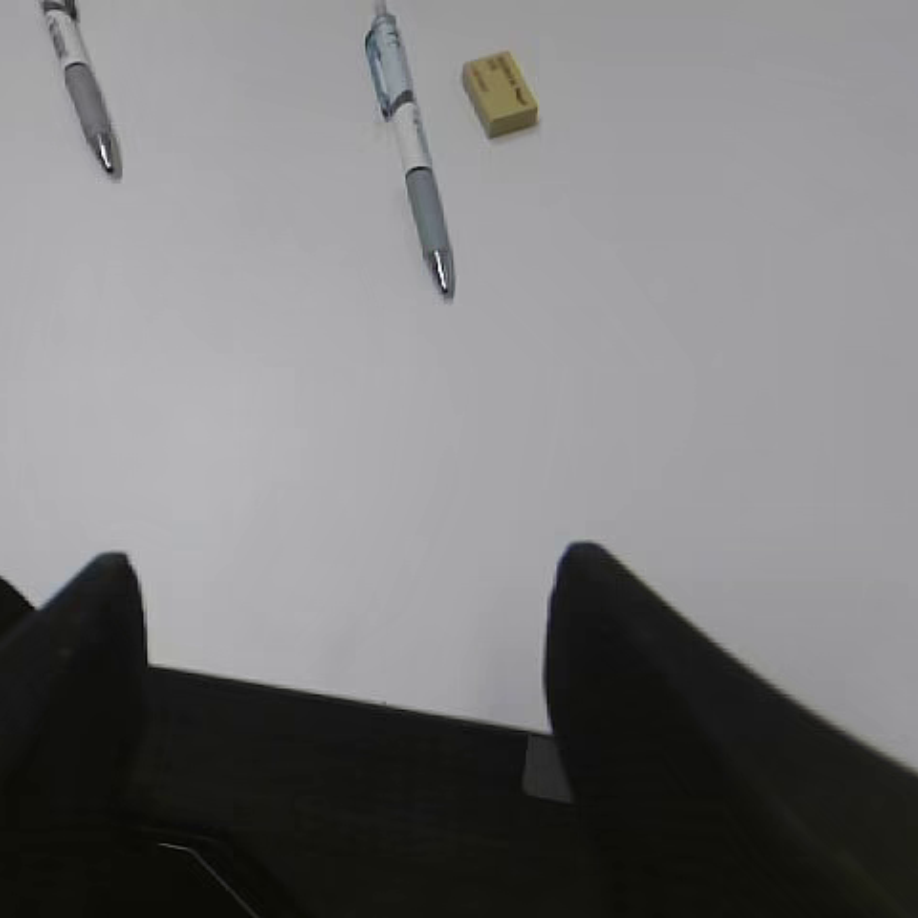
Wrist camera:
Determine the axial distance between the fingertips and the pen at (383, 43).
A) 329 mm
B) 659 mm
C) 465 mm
A) 329 mm
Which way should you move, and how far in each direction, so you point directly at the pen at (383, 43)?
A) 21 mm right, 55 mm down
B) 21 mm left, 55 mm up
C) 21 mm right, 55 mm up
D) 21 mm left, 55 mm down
C) 21 mm right, 55 mm up
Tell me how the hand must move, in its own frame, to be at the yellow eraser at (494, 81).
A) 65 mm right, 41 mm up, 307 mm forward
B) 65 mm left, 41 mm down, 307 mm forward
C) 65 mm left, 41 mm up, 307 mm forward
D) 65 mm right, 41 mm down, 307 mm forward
A) 65 mm right, 41 mm up, 307 mm forward
